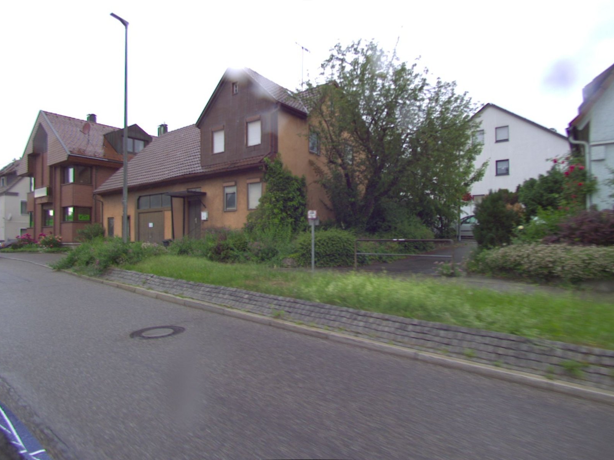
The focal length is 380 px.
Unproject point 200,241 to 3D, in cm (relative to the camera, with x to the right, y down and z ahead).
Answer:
(-484, 49, 1735)

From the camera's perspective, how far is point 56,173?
29969 millimetres

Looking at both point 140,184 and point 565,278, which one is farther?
point 140,184

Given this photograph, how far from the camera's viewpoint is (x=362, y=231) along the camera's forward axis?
1684cm

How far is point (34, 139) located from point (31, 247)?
8.76 meters

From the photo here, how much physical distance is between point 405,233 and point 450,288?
11.2 metres

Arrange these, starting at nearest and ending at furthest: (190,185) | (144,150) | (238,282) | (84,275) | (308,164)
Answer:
(238,282)
(84,275)
(308,164)
(190,185)
(144,150)

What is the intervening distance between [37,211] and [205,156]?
2275 cm

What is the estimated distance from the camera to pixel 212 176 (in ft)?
58.8

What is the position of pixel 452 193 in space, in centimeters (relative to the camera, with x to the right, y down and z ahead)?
(792, -192, 2073)

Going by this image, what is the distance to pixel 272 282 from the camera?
7.70 m

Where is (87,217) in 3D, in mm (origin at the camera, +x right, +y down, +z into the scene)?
(-16568, -927, 29004)

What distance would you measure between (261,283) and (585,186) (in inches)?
323

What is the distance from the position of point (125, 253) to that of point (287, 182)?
6.79 m

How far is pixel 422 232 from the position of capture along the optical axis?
17.3 m

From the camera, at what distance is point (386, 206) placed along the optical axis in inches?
700

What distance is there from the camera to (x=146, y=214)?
21.8m

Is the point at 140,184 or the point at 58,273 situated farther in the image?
the point at 140,184

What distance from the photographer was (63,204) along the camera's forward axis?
28.9m

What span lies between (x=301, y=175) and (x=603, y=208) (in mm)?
11112

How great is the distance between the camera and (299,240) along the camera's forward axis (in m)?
13.5

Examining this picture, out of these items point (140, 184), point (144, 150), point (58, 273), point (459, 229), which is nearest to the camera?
point (58, 273)

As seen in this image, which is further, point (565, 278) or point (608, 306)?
point (565, 278)
